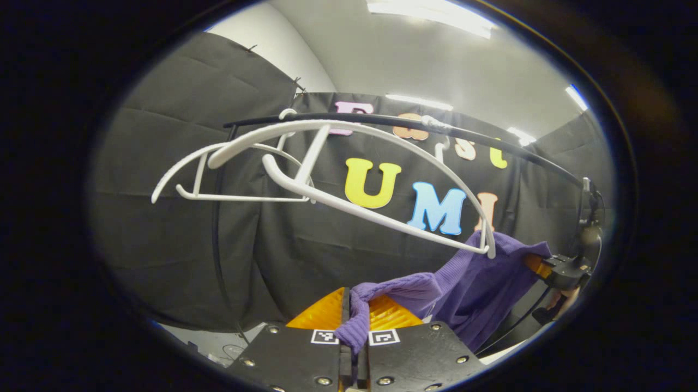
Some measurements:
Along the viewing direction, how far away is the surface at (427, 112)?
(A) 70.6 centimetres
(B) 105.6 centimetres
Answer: B
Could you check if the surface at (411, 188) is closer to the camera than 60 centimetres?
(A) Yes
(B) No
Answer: B
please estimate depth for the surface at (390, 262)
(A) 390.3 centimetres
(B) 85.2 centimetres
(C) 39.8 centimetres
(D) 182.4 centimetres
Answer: B
